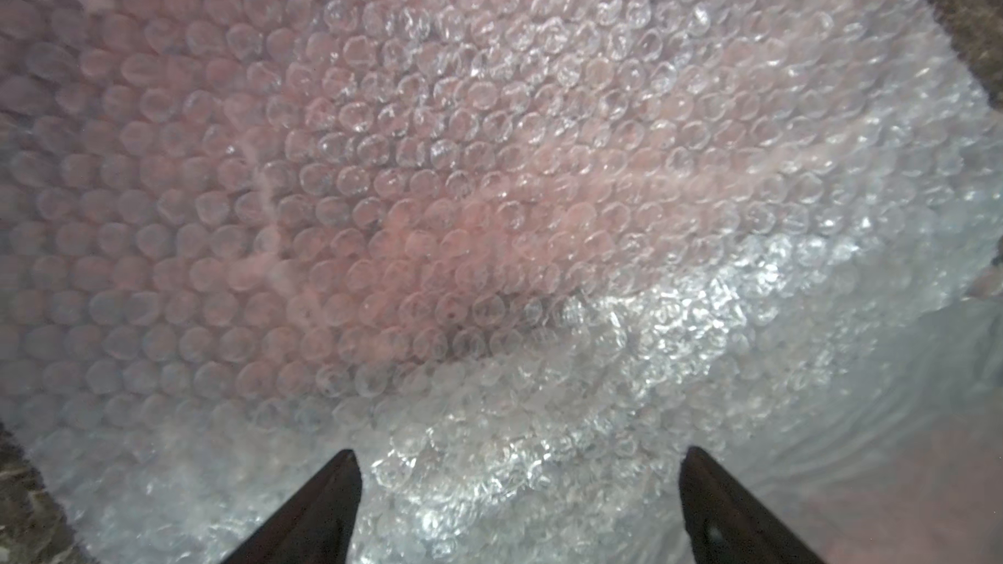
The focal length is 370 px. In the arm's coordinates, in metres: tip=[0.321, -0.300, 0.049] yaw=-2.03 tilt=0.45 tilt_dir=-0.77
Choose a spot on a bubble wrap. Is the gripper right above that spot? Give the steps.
Bubble wrap: at (456, 167)
Where the gripper would land: (505, 411)
Offset right in the image ≈ -0.016 m
Offset up in the image ≈ 0.077 m
Image right, in the arm's axes = (cos(yaw), sin(yaw)) = (cos(-2.03), sin(-2.03)) = (-0.443, -0.896)
Image up, in the arm's axes = (-sin(yaw), cos(yaw)) = (0.896, -0.443)
Move = offset right × image right + offset up × image up = -0.016 × (-0.443, -0.896) + 0.077 × (0.896, -0.443) = (0.076, -0.020) m
Target = tip + move = (0.321, -0.300) + (0.076, -0.020) = (0.397, -0.320) m
Length of the move = √(0.076² + (-0.020)²) = 0.079 m
Lined up (within 0.02 m)? 0.079 ≥ 0.02, so no
